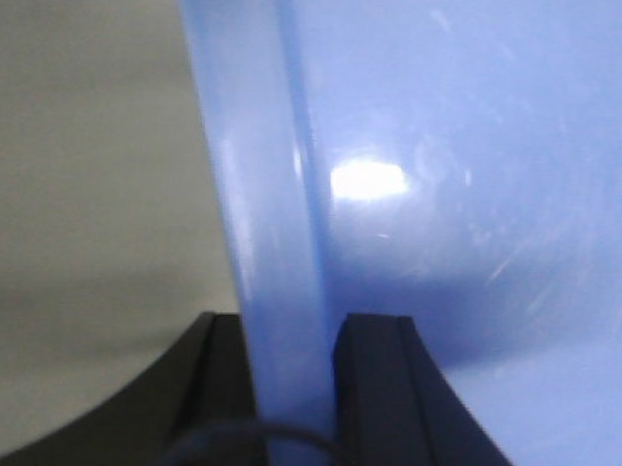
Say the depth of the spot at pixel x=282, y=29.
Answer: Approx. 13 centimeters
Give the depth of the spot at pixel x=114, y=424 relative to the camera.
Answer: Approx. 7 centimeters
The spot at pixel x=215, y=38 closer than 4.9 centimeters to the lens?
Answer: No
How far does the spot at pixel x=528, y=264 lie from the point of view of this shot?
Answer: Approx. 14 centimeters
